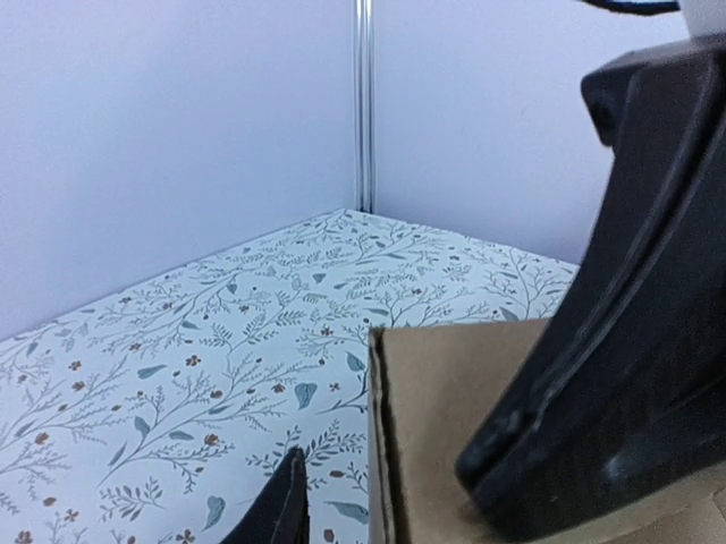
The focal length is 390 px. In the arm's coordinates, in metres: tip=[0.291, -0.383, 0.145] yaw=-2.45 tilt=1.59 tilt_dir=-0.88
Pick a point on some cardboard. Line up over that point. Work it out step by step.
Cardboard: at (439, 379)
Where the gripper would land: (360, 466)
Offset right in the picture: about 0.017 m
Offset up in the picture: about -0.001 m
Picture right, in the arm's axes = (cos(yaw), sin(yaw)) = (cos(-2.45), sin(-2.45)) = (-0.770, -0.638)
Picture up, in the arm's axes = (-sin(yaw), cos(yaw)) = (0.638, -0.770)
Move = offset right * picture right + offset up * picture up = 0.017 * (-0.770, -0.638) + (-0.001) * (0.638, -0.770) = (-0.014, -0.010) m
New position = tip + move = (0.291, -0.383) + (-0.014, -0.010) = (0.277, -0.393) m
Length of the move = sqrt((-0.014)^2 + (-0.010)^2) = 0.017 m
Lined up already (within 0.02 m)? 0.017 < 0.02, so yes
